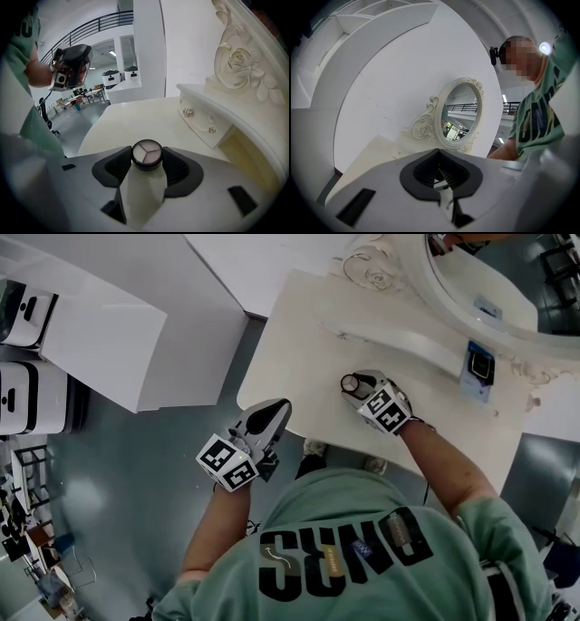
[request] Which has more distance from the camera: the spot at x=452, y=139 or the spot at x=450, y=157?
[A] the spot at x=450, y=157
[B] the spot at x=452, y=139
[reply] [B] the spot at x=452, y=139
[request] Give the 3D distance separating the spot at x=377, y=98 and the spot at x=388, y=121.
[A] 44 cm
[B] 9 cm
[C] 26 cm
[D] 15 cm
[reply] [D] 15 cm
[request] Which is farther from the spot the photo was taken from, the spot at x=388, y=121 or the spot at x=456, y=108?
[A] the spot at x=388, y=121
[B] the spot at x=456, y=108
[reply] [B] the spot at x=456, y=108
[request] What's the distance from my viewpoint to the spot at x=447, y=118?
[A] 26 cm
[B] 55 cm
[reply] [B] 55 cm
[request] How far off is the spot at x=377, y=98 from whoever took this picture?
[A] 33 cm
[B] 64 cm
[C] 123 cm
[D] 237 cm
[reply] [A] 33 cm
